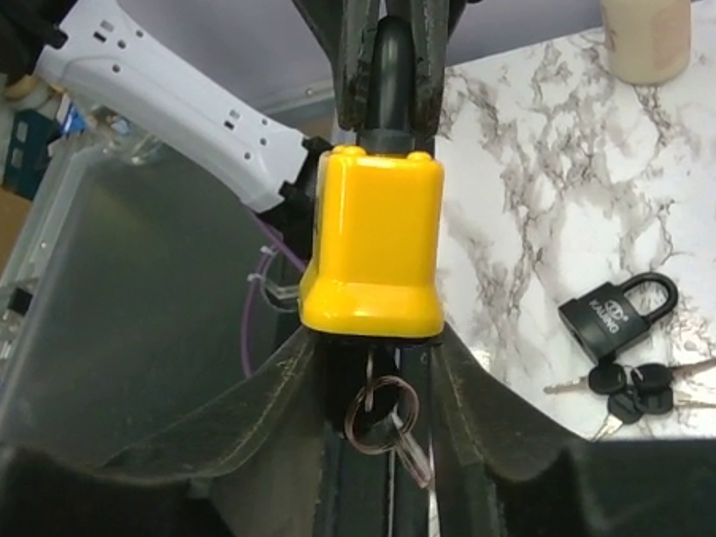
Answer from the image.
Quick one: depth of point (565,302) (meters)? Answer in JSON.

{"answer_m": 0.493}

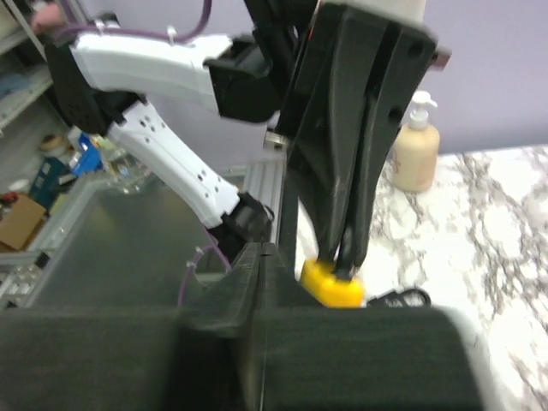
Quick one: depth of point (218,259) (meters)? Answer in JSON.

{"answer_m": 0.639}

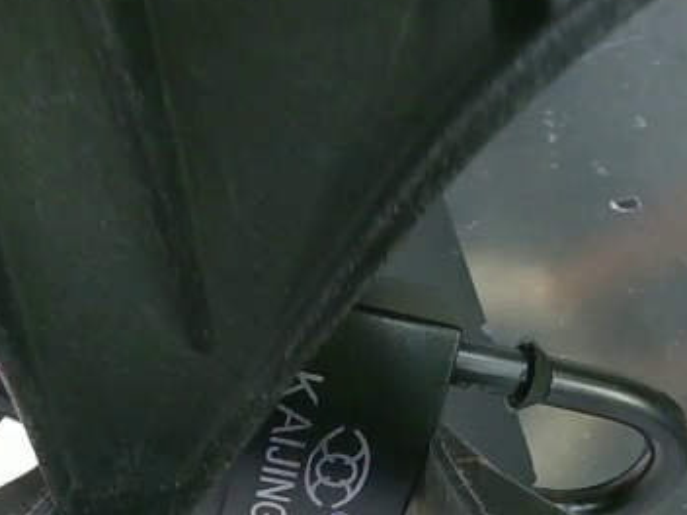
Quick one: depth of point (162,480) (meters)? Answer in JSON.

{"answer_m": 0.087}

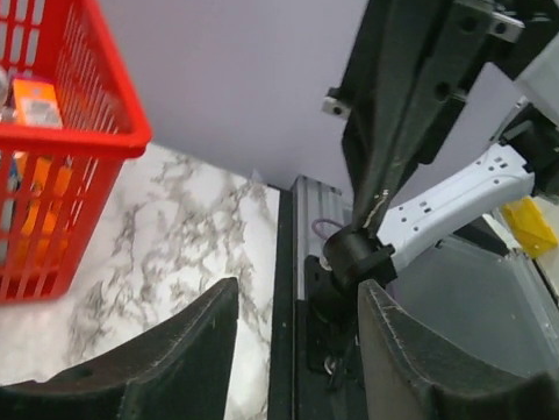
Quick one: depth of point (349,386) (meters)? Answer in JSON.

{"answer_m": 0.543}

